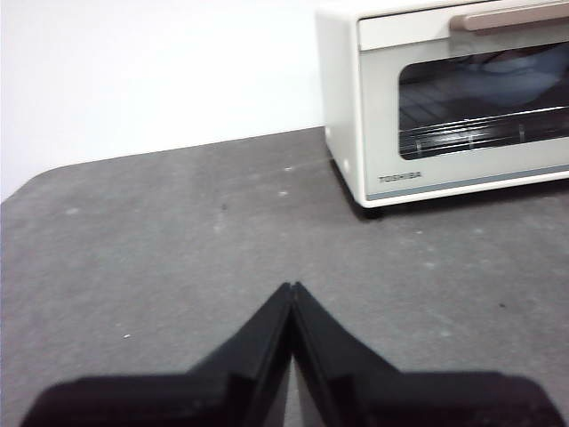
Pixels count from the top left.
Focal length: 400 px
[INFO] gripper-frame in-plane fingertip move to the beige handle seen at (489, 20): Right: 14.9 centimetres / up: 10.1 centimetres.
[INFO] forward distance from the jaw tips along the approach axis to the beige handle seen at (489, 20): 23.4 centimetres.
